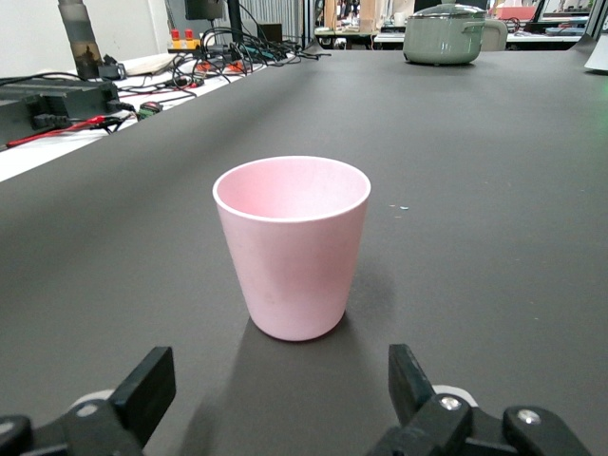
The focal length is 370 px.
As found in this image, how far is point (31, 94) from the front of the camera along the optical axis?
0.559 m

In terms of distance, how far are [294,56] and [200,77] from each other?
22.06 inches

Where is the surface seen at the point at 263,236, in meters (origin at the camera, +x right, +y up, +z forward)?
(-0.018, -0.002, 0.156)

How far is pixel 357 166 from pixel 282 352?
277 mm

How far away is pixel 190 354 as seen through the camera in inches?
7.60

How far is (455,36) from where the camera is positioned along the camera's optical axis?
1.104 m

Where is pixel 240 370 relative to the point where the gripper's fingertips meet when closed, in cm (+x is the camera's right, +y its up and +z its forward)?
(-2.3, -0.7, 1.9)

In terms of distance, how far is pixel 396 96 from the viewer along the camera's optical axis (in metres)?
0.765

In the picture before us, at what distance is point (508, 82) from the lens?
889mm

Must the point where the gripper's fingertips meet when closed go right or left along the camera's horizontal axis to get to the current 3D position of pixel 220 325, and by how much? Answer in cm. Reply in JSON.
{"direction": "left", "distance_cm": 3.9}

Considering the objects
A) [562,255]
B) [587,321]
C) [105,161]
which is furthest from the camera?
[105,161]

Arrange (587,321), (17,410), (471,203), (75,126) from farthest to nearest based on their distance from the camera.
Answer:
(75,126) → (471,203) → (587,321) → (17,410)

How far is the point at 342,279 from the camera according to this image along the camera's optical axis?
18.5cm

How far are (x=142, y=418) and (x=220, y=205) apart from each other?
3.39 inches

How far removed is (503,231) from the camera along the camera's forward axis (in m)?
0.293

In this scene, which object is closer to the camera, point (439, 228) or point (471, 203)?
point (439, 228)

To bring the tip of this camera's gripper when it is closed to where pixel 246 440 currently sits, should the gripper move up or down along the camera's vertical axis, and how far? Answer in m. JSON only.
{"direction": "down", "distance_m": 0.025}

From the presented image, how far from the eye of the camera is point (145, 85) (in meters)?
0.964

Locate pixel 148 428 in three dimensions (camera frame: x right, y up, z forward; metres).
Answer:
(-0.054, -0.068, 0.126)

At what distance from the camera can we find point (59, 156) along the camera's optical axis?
481 millimetres

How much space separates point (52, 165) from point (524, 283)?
1.672ft

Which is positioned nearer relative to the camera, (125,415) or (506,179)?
(125,415)

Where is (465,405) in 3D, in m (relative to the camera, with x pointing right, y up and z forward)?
(0.045, -0.050, 0.104)

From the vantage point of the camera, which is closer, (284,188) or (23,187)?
(284,188)

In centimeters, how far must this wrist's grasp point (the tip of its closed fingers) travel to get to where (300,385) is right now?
1.8

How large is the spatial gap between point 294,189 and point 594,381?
0.179 m

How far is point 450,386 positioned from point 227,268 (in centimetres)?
15.8
